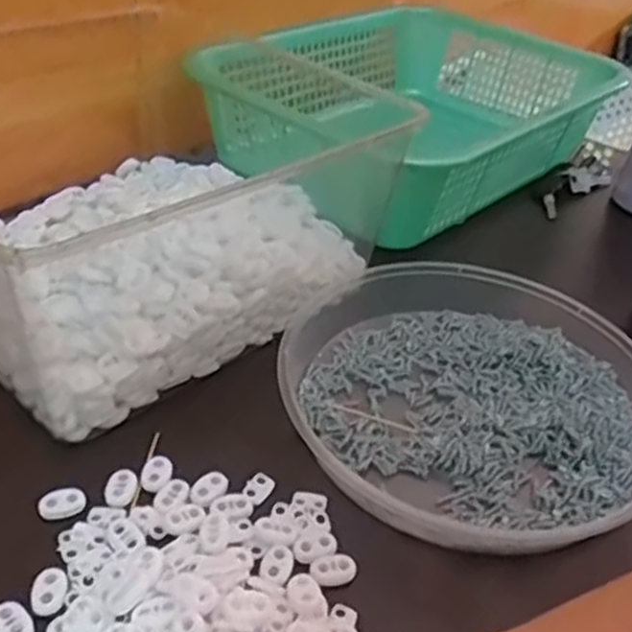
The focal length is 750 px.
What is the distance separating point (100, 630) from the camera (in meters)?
0.330

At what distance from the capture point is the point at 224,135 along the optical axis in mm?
690

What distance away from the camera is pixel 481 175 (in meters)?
0.627

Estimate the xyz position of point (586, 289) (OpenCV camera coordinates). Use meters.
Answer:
(0.236, -0.023, 0.648)

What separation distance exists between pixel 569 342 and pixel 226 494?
263 mm

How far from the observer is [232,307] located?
462mm

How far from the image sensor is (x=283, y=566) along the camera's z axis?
0.368 metres

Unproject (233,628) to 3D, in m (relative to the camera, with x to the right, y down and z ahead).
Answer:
(-0.036, 0.137, 0.328)

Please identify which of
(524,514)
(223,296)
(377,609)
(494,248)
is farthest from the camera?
(494,248)

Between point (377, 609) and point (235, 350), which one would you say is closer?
point (377, 609)

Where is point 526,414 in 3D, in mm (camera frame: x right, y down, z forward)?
(130, 61, 461)

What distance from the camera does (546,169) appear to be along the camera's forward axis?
2.420ft

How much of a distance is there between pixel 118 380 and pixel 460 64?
64.6cm

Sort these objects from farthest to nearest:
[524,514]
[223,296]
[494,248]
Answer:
[494,248] > [223,296] > [524,514]

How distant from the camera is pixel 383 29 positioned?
872 millimetres

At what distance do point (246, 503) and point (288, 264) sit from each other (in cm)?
16.3

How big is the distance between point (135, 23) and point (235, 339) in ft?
1.097

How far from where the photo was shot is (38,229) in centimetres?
57.2

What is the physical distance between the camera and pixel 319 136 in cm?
58.5

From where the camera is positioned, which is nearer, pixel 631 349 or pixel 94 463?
pixel 94 463

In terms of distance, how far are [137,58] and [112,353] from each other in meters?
0.355

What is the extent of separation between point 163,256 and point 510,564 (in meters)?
0.271

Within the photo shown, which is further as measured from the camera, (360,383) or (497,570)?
(360,383)
